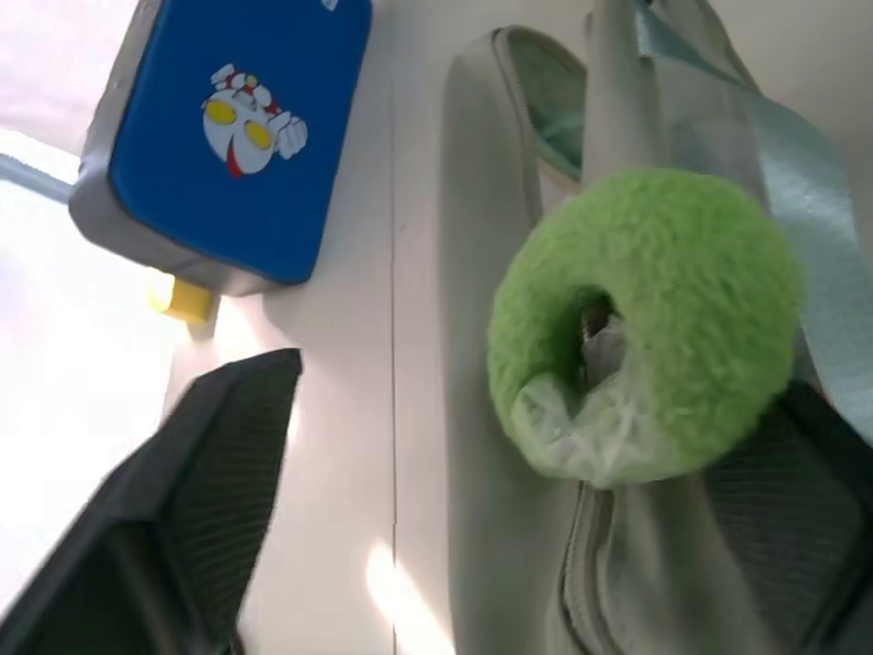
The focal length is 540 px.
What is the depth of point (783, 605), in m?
0.069
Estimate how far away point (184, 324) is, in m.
0.612
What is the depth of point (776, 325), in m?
0.066
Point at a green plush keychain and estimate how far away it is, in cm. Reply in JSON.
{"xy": [696, 272], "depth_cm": 6.7}
